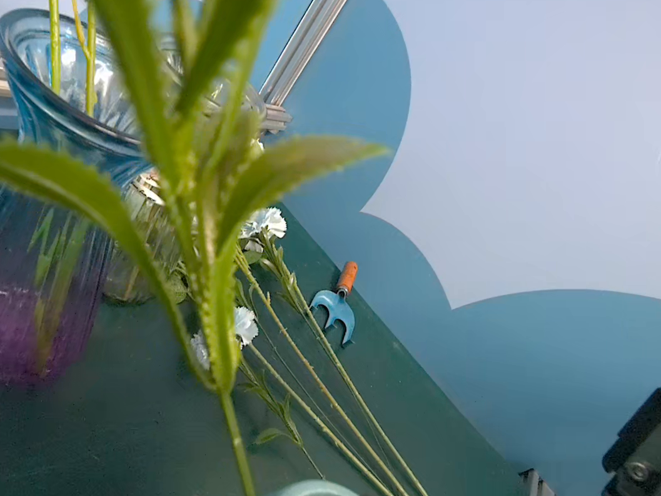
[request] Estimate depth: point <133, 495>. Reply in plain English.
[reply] Point <133, 495> lies at roughly 10.8 in from the camera.
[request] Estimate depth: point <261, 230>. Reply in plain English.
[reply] Point <261, 230> lies at roughly 21.1 in from the camera.
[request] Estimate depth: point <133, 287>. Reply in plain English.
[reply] Point <133, 287> lies at roughly 14.2 in from the camera.
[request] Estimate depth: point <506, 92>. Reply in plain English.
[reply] Point <506, 92> lies at roughly 24.8 in from the camera.
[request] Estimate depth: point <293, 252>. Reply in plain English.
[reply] Point <293, 252> lies at roughly 25.5 in from the camera.
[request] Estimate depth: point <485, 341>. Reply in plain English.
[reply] Point <485, 341> lies at roughly 27.7 in from the camera.
